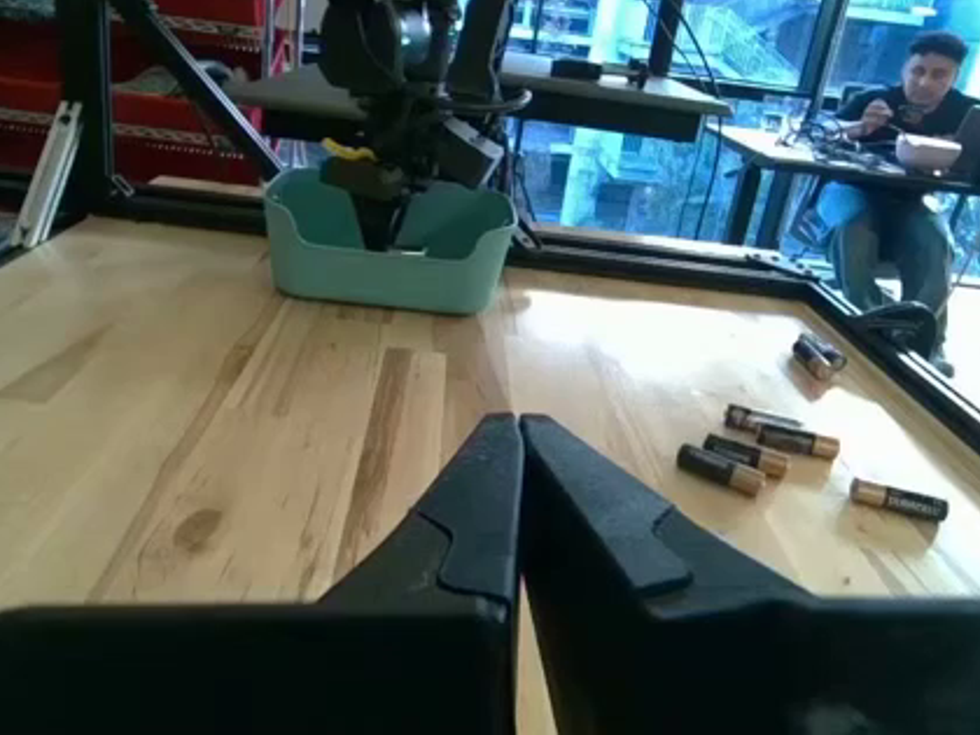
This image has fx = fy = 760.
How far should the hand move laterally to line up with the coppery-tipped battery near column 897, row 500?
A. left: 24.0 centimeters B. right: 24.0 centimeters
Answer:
B.
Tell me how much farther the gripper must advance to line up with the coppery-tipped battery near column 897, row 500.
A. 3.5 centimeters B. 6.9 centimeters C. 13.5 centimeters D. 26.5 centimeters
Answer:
D.
